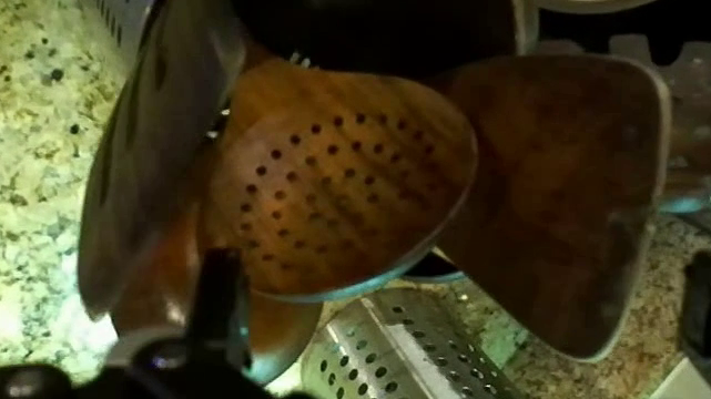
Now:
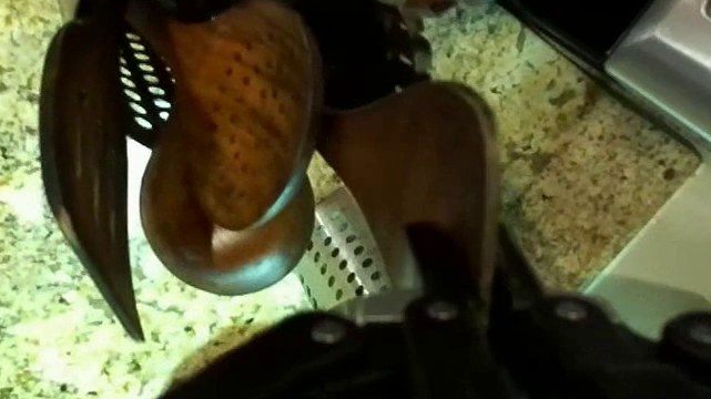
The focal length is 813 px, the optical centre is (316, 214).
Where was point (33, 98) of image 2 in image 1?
[16, 199]
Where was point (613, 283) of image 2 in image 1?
out of view
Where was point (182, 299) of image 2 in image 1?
out of view
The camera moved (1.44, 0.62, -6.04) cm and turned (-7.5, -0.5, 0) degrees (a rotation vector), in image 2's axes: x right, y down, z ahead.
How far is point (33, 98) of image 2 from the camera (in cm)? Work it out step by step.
Same point in image 1: (16, 199)
Lens distortion: small
Without the rotation = (16, 199) rotated by (7.5, 0.5, 0) degrees = (21, 92)
Disparity in x = 21 - 33 = -12 px
Pixels from centre = 21 - 316 = -295 px
Depth = (focal length * move right - pixels from centre * move ahead) / disparity = (813 * 1.44 - (-295) * (-6.04)) / (-12) = (1170.72 - 1781.8) / (-12) = -611.08 / (-12) = 50.9 cm
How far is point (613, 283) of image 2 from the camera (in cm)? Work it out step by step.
Same point in image 1: out of view, so can't triangulate
Depth by eye ≈ 63.0 cm
